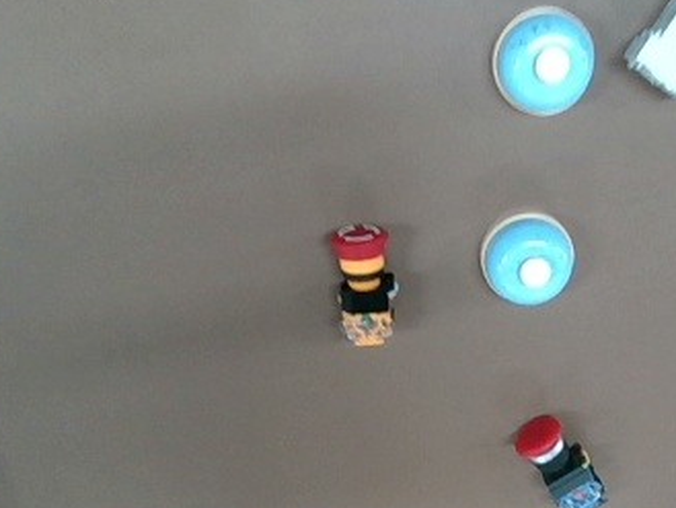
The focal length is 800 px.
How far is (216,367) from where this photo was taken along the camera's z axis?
0.587m

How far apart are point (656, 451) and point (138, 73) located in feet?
1.476

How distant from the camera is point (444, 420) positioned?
1.907 feet

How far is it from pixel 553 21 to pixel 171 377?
0.356 metres

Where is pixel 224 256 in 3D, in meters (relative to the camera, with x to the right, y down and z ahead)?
(-0.075, 0.003, 0.564)

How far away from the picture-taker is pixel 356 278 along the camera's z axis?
1.734ft

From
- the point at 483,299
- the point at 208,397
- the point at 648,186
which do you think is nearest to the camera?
the point at 648,186

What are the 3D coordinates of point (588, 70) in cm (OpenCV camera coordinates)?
(15.2, -11.1, 47.7)

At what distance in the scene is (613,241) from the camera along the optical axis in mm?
532

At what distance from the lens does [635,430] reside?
567 millimetres

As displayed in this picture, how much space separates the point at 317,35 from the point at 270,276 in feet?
0.530

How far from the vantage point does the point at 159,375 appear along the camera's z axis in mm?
593

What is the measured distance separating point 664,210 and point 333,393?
26.9cm

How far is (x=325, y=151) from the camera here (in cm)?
53.7

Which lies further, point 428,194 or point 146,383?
point 146,383

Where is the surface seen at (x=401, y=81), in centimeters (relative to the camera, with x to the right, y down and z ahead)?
(4.2, -10.9, 52.0)

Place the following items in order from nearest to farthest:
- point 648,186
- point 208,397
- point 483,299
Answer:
point 648,186 < point 483,299 < point 208,397

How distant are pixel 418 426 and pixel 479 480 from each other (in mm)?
67

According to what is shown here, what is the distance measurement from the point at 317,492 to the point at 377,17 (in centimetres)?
34.5

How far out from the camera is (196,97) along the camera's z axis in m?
0.537

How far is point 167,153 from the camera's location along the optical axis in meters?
0.548

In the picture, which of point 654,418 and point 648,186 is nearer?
point 648,186

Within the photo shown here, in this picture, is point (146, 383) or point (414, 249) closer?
point (414, 249)
